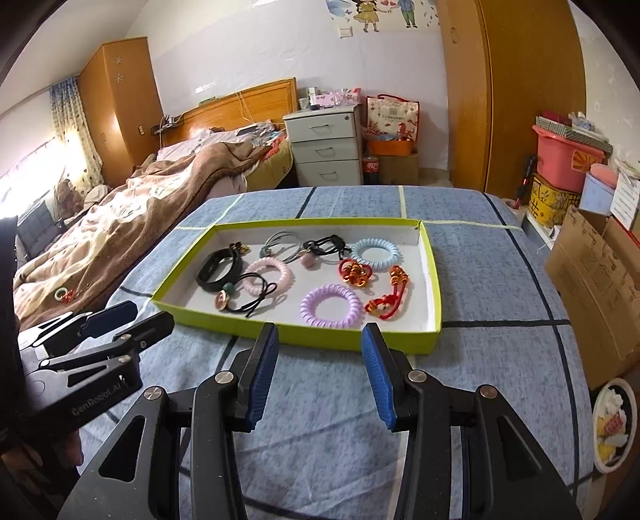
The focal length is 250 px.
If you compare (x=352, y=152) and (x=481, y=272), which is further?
(x=352, y=152)

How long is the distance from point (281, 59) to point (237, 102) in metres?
0.482

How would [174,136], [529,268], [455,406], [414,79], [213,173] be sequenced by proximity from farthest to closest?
[174,136]
[414,79]
[213,173]
[529,268]
[455,406]

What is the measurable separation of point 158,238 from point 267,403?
637mm

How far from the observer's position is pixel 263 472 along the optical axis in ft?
0.394

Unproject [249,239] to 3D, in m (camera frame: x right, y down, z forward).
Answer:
(-0.095, -0.040, 0.325)

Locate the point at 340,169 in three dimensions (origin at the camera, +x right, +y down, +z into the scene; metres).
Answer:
(0.126, -0.579, 1.349)

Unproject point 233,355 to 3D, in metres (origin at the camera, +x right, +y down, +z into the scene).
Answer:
(-0.075, 0.076, 0.199)

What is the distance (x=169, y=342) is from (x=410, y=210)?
1.150ft

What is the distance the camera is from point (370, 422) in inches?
5.58

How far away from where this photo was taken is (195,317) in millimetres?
208

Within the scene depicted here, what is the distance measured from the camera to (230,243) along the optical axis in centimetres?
33.6

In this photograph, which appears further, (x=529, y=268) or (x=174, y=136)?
(x=174, y=136)

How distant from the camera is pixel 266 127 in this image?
144.1 cm

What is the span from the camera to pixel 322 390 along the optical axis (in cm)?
16.6

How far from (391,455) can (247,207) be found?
1.392 ft

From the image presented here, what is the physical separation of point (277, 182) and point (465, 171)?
1.028 metres

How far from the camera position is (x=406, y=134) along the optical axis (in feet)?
4.414

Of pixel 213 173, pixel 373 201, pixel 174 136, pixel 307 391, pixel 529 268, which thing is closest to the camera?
pixel 307 391

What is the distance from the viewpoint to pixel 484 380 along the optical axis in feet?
0.465

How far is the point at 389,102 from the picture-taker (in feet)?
4.096

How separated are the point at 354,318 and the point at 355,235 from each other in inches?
4.52

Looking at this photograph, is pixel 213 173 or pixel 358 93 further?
pixel 358 93
